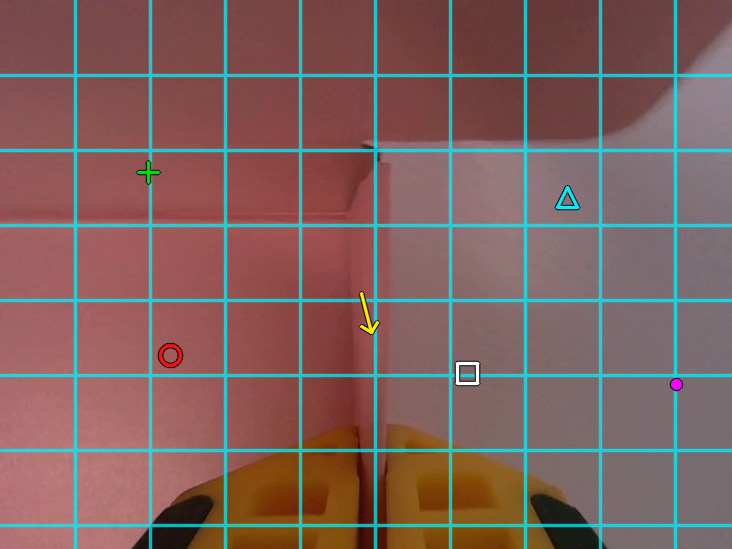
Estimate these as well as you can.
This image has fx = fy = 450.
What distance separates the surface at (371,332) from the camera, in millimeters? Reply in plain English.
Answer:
Depth: 107 mm.
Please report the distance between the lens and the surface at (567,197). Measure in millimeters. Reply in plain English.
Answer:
The depth is 118 mm.
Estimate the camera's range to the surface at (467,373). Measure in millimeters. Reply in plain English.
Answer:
Its depth is about 111 mm.
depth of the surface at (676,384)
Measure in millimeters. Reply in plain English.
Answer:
About 116 mm from the camera.
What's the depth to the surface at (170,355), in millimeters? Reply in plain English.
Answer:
It's about 103 mm away.
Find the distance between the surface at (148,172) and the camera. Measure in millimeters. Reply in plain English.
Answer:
Somewhere near 103 mm.
